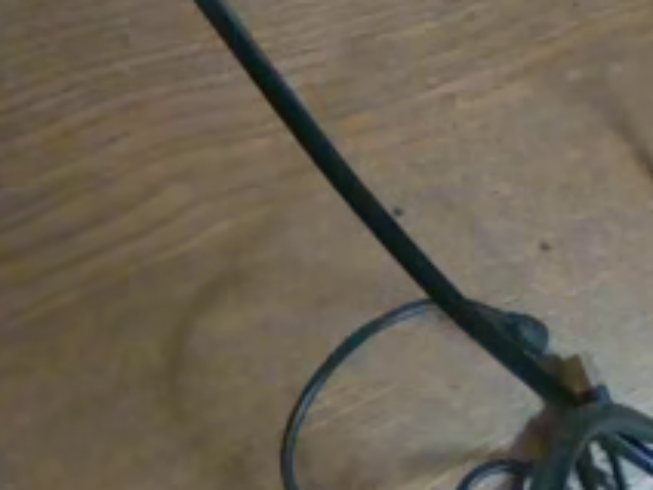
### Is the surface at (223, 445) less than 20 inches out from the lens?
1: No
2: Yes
2

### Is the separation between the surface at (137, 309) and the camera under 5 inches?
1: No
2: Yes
1

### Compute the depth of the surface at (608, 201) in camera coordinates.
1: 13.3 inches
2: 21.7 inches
1

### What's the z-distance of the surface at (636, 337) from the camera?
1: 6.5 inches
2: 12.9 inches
2

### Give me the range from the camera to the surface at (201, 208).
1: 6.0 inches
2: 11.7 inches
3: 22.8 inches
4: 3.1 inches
2

